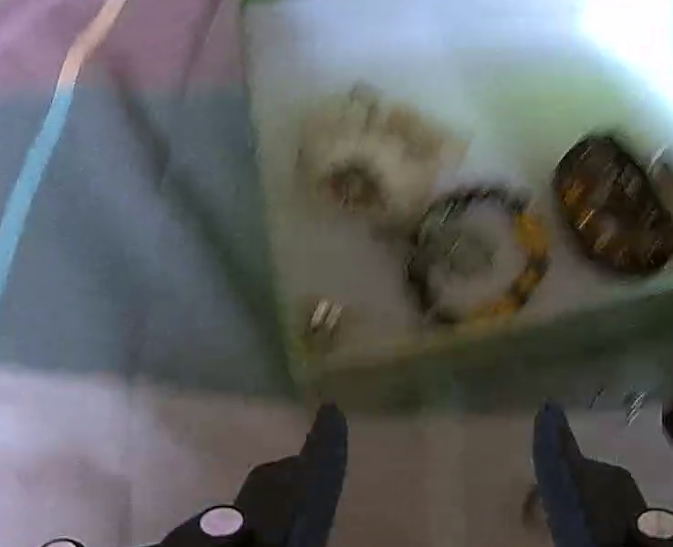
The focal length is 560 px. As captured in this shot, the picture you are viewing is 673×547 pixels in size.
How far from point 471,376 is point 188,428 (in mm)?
107

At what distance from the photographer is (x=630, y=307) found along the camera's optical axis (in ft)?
0.54

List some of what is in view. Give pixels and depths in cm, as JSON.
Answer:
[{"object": "striped bedspread", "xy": [10, 206], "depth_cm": 24.5}]

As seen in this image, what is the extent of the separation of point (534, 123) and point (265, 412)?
0.19 m

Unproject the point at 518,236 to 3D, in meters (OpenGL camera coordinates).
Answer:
(0.080, 0.017, -0.238)

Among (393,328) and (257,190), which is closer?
(393,328)

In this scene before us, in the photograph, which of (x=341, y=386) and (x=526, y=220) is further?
(x=526, y=220)

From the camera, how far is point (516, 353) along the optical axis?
17.9cm

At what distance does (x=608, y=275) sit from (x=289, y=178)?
0.15m

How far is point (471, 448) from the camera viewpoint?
0.20m

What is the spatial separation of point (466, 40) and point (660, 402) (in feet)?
0.72

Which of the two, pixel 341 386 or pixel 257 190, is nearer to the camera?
pixel 341 386

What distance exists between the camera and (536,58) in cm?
29.2

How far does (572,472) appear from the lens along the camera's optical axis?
0.09 meters

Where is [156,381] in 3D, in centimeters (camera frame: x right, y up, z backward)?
(-7.1, -4.1, -20.9)

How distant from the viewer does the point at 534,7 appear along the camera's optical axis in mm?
286

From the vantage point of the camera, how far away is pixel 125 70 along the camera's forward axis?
284mm

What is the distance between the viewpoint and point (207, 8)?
30.8 cm
